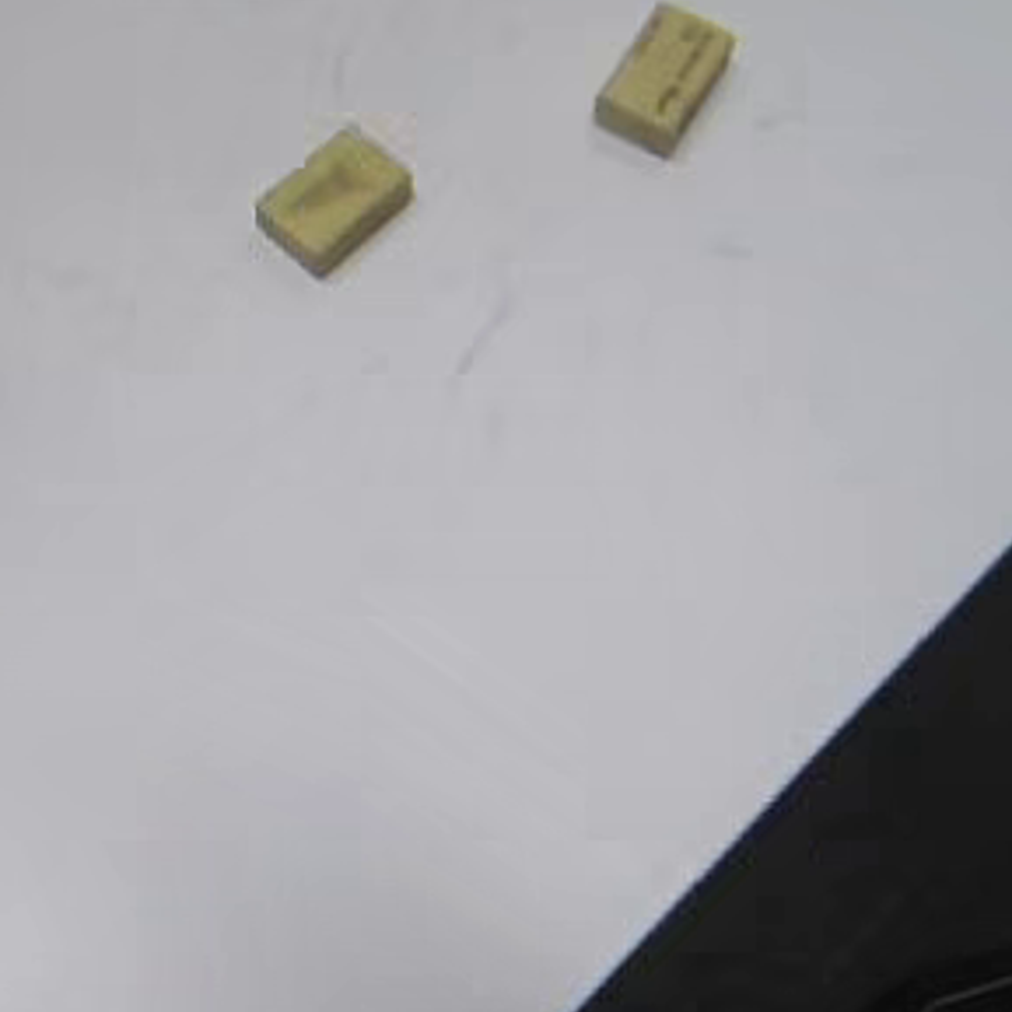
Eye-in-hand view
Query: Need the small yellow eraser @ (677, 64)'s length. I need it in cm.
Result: 3.3 centimetres
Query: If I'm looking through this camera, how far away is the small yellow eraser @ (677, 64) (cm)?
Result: 41.1 centimetres
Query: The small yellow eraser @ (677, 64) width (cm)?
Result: 2.2 centimetres
